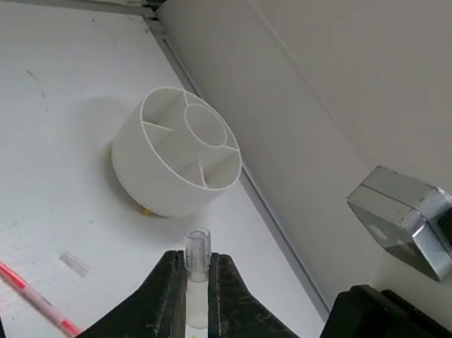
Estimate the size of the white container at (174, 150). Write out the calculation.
Physical span ~ 14.8 cm
Opposite edges: (132, 197), (217, 113)
Span in pixels = sqrt((217 - 132)**2 + (197 - 113)**2) = 120 px
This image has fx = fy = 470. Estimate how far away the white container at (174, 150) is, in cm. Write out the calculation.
Depth = focal length * physical span / span in pixels = 470 * 14.8 / 120 = 58.0 cm
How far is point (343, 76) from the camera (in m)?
0.710
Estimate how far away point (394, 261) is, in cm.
22.2
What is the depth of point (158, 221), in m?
0.601
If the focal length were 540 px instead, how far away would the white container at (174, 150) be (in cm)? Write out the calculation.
Depth = focal length * physical span / span in pixels = 540 * 14.8 / 120 = 66.6 cm
